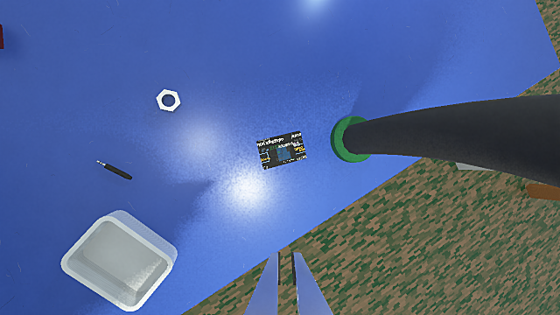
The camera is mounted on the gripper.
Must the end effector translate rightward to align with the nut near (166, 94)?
no
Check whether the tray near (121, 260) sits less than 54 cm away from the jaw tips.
yes
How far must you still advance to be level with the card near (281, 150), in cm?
approx. 30 cm
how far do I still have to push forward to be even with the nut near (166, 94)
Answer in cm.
approx. 27 cm
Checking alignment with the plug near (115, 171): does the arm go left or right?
left
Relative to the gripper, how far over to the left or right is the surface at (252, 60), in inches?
left by 2 in
